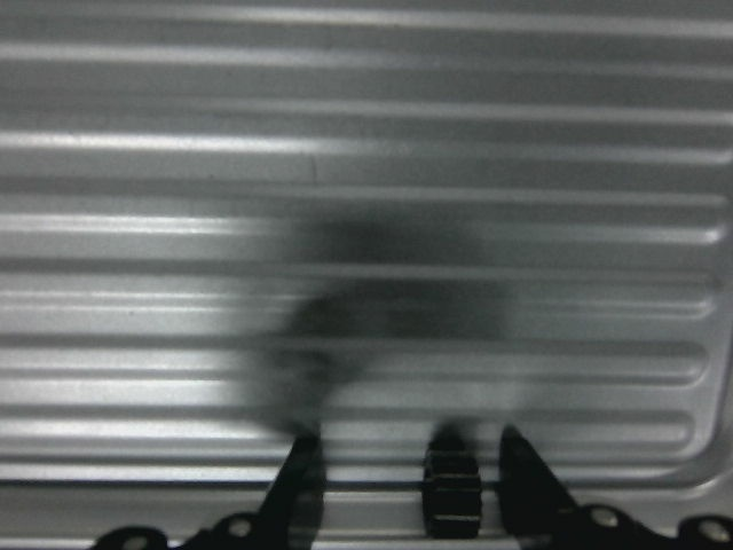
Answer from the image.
What's the depth to the surface at (259, 466)? About 0.151 m.
Checking: how far is the surface at (310, 55) from the surface at (259, 466)? About 0.111 m.
Give the 3D distance separating the surface at (107, 265) and the surface at (458, 329). About 0.093 m.
What is the distance between the surface at (278, 517) and the surface at (318, 59), measured point to point? About 0.105 m.
From this vantage point, how far off is the surface at (278, 517)? About 0.114 m.
What distance separates the surface at (458, 329) from the camera? About 0.144 m.
Let me know the depth of the surface at (29, 289). About 0.138 m.
